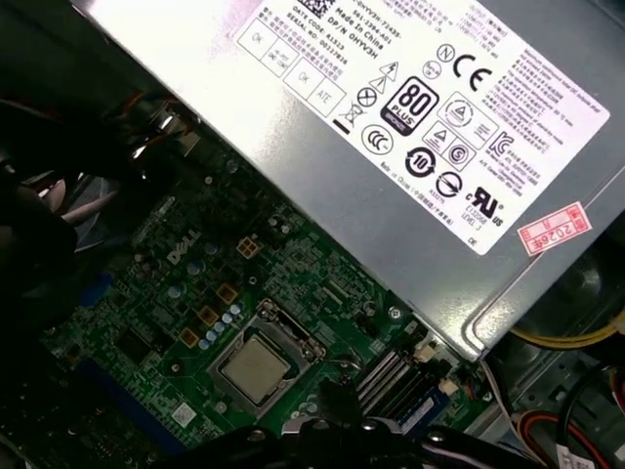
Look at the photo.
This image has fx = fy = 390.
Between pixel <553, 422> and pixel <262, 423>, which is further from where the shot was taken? pixel <262, 423>
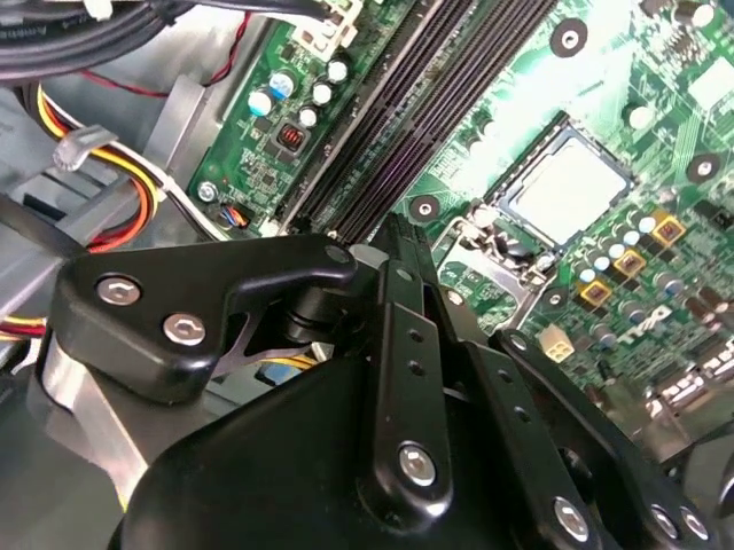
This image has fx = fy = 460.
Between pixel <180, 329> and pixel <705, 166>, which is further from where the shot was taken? pixel <705, 166>
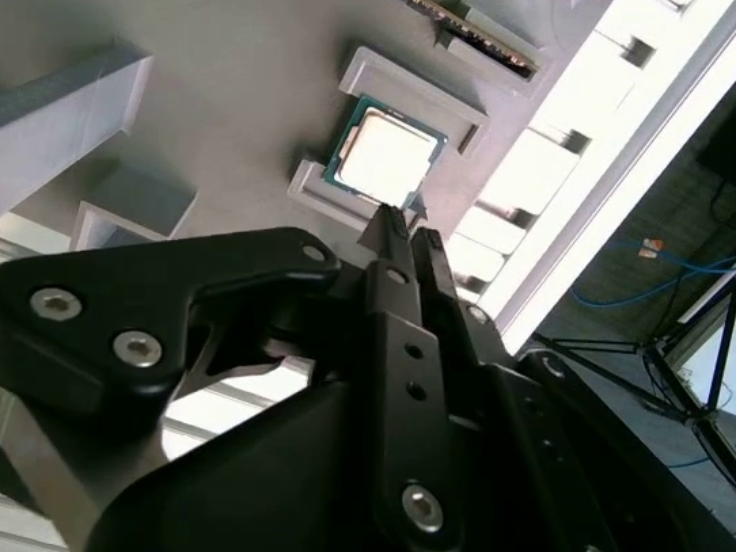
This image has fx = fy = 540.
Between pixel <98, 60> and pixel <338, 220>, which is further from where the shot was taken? pixel <338, 220>
